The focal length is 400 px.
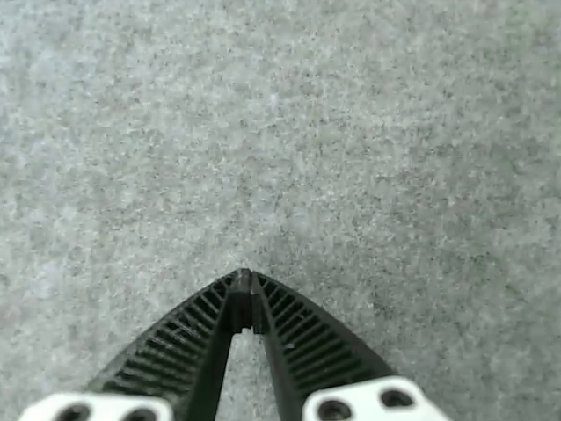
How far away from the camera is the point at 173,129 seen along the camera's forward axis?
144 mm

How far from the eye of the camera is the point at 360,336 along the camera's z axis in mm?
131

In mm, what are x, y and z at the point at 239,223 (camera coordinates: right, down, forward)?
(-14, 5, 138)

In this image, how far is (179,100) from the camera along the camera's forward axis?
14.5 cm

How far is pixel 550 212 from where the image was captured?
0.130 m

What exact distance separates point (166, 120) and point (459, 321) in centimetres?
12.0

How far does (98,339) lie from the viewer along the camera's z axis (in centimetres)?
13.6

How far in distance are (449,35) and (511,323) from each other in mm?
97

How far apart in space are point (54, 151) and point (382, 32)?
126 mm

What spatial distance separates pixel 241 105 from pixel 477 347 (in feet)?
0.366

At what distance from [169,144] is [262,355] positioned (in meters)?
0.079

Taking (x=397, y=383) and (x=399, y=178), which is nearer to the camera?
(x=397, y=383)

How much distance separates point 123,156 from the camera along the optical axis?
14.4 centimetres

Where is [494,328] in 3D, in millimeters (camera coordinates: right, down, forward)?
(67, 37, 128)

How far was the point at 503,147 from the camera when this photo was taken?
0.134m

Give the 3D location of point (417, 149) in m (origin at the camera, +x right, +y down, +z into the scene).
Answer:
(0.046, -0.020, 0.136)

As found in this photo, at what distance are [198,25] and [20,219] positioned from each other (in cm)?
9.6

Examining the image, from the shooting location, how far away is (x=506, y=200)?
0.132 metres

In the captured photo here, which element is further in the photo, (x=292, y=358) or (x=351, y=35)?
(x=351, y=35)

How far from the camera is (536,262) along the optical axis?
0.423 ft

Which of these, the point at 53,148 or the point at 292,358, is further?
the point at 53,148
